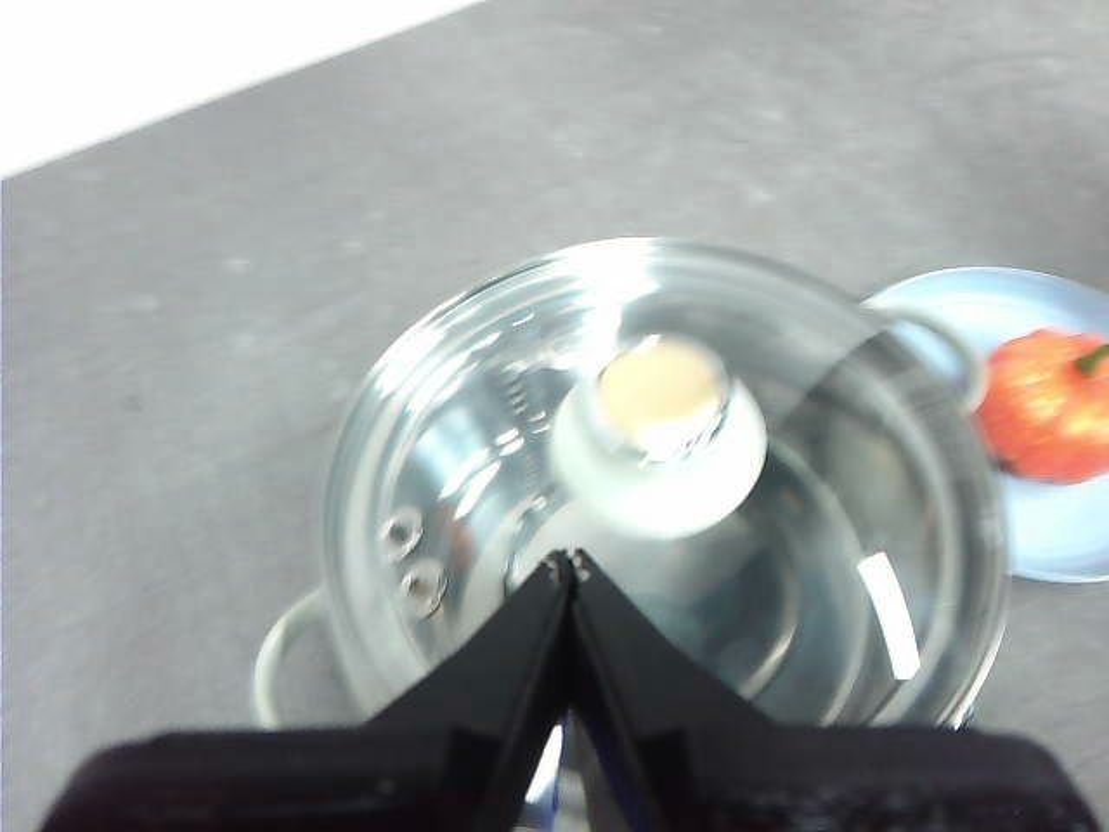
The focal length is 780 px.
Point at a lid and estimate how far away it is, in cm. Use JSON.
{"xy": [745, 411], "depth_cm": 25.4}
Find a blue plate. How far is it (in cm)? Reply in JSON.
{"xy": [992, 304], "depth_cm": 48.0}
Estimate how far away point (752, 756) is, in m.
0.06
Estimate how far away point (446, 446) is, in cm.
33.3
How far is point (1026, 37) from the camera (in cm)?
63.6
